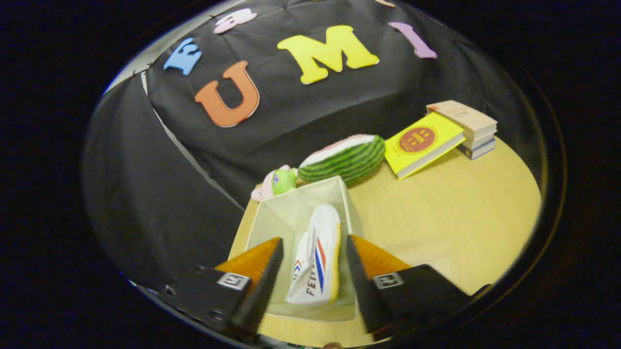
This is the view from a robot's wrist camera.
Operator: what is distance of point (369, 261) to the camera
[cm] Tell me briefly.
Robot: 9.5 cm or so.
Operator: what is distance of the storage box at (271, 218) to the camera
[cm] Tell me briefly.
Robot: 35.1 cm or so.
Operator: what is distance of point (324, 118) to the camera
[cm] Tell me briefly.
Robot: 63.2 cm or so.
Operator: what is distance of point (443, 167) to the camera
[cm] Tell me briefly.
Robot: 37.4 cm or so.
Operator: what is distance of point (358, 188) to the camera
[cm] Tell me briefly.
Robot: 48.0 cm or so.
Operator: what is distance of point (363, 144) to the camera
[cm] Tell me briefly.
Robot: 43.7 cm or so.
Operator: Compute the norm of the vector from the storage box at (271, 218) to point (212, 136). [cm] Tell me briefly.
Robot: Estimated: 63.8 cm.
